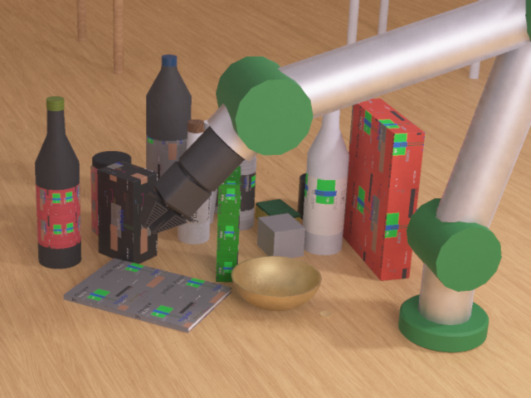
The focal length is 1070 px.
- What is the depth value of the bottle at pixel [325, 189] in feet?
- 6.4 feet.
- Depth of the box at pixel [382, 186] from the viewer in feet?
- 6.1 feet.
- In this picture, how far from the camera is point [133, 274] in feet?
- 6.1 feet.
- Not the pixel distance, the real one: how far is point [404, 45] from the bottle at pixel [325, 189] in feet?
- 1.6 feet.
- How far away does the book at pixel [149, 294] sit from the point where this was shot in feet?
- 5.9 feet.
